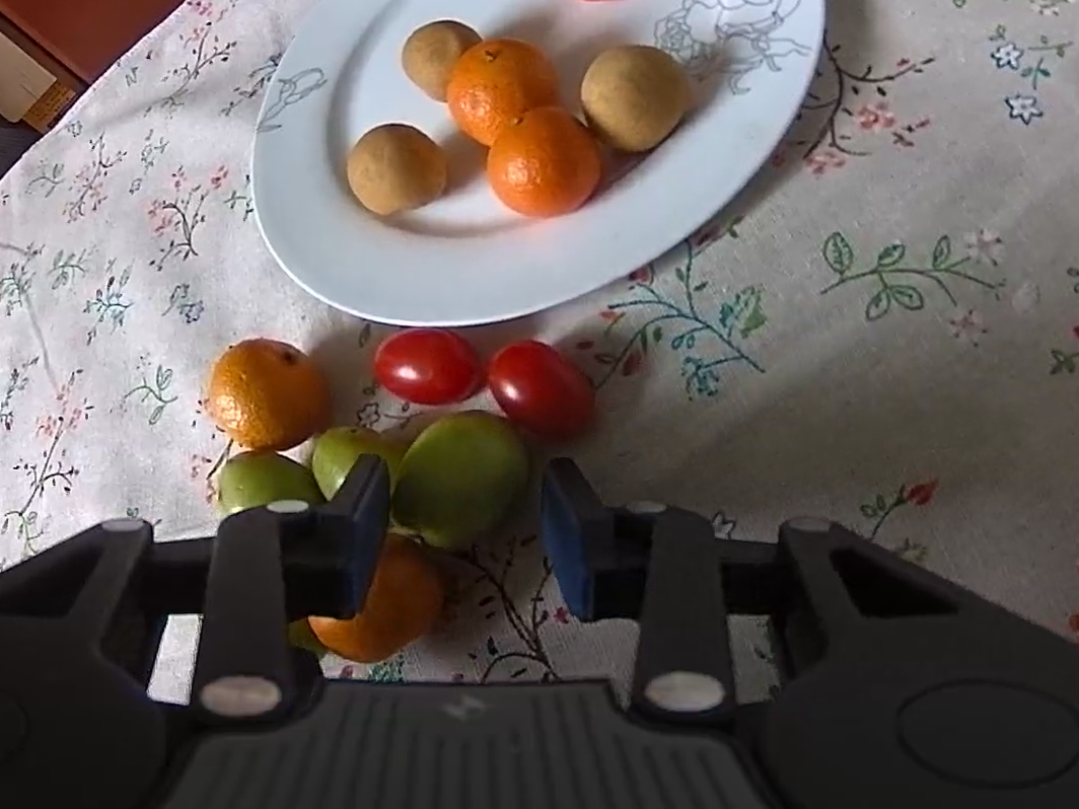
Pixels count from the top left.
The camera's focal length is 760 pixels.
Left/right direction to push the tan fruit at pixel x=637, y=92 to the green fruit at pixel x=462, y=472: left.
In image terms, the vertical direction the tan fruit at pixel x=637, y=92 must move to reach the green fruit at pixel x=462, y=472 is down.
